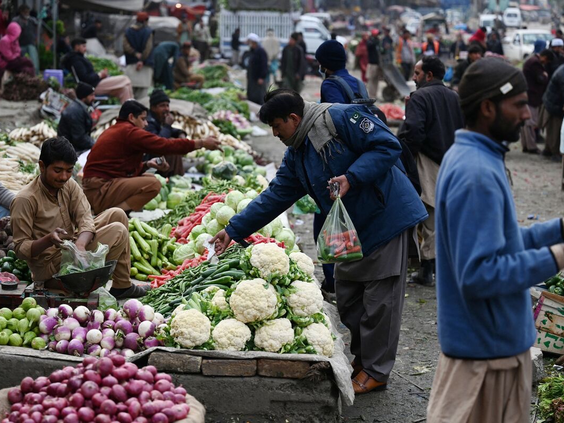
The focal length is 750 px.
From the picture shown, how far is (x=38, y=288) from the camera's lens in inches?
186

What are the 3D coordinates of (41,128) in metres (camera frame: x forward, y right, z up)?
(10.62, -3.39, 1.16)

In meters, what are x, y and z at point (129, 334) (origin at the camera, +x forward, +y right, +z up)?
(4.22, -0.85, -0.69)

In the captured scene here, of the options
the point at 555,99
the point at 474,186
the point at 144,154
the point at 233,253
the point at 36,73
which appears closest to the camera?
the point at 474,186

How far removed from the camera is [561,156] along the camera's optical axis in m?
13.4

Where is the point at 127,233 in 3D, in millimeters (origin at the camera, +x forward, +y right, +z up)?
(5420, -1110, -158)

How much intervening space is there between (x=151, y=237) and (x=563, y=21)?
5084 cm

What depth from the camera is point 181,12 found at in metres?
35.9

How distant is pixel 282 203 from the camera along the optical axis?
450cm

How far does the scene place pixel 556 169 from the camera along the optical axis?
40.6 ft

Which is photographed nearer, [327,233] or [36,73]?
[327,233]

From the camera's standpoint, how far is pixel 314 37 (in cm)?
3264

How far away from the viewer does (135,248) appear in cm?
630

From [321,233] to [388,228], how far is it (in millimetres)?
412

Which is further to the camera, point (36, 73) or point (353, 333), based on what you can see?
point (36, 73)

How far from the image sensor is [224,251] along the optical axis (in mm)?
5006

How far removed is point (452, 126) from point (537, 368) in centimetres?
244

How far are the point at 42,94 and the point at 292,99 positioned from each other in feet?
29.2

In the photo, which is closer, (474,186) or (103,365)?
(474,186)

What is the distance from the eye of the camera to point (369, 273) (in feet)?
14.3

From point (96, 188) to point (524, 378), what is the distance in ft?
17.1

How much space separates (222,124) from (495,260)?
425 inches

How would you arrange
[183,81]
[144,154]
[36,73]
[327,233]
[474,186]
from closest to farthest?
[474,186]
[327,233]
[144,154]
[36,73]
[183,81]
